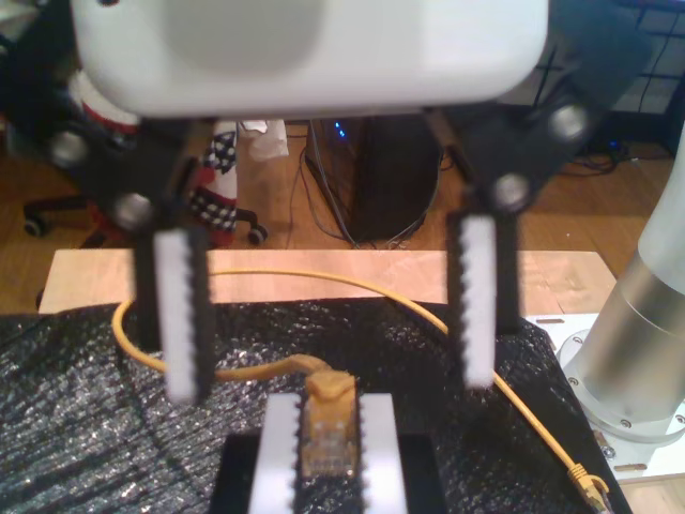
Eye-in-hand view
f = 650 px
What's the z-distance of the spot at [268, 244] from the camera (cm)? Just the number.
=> 192.0
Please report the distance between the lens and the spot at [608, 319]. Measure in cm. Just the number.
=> 54.6
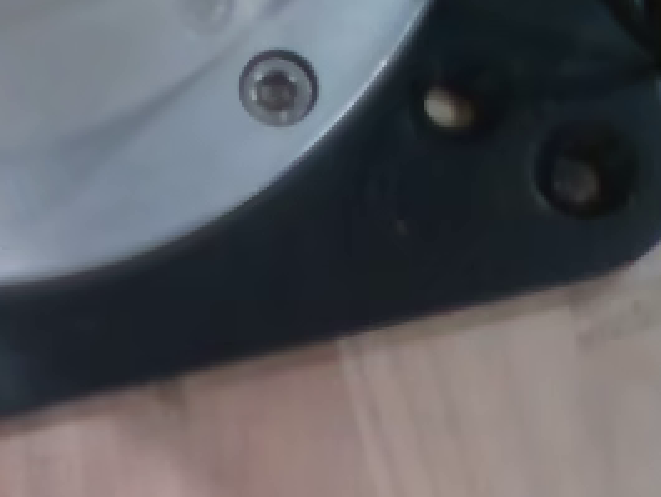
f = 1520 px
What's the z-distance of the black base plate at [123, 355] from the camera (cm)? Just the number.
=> 17.8
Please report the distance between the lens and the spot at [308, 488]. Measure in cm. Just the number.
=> 18.0
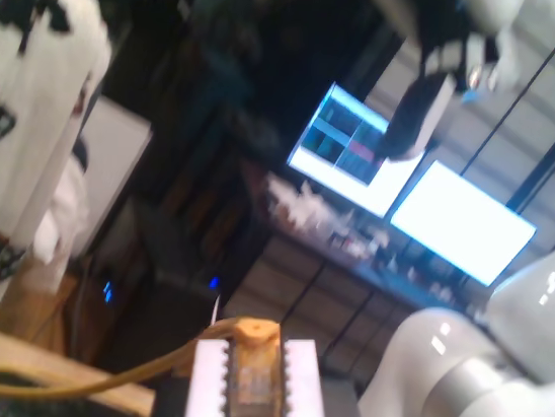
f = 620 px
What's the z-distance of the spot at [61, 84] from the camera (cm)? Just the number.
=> 103.9
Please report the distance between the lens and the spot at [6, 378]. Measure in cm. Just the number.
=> 54.4
